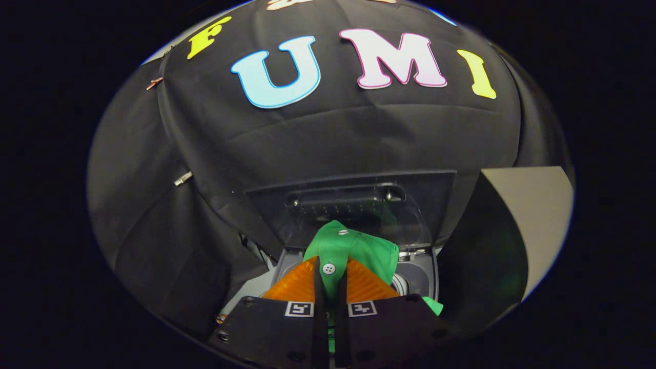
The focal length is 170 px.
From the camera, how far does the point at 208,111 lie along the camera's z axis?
46.2 cm

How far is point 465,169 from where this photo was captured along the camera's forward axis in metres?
0.583

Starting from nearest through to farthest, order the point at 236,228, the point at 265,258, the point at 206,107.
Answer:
the point at 206,107, the point at 236,228, the point at 265,258

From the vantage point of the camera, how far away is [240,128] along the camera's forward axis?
527 mm

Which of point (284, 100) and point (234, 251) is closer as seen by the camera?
point (284, 100)

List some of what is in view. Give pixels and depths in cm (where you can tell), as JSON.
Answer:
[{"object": "green garment", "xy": [353, 251]}, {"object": "washing machine", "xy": [415, 274], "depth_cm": 27.7}]

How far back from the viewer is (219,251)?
2.534 ft

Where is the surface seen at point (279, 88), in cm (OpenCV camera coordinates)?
(-17.4, -38.9, 43.6)

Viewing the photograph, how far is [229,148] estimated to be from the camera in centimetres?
58.4

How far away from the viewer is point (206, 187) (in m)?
0.685

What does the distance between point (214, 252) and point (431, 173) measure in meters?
1.060

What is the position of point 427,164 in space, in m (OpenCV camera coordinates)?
(0.385, -0.125, 0.590)

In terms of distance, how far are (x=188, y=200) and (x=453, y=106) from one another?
1.264 meters

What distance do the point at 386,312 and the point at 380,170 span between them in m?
0.617

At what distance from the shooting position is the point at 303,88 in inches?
17.29

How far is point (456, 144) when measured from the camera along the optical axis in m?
0.515

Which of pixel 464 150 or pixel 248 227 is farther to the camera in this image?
pixel 248 227

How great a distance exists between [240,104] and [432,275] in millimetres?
805
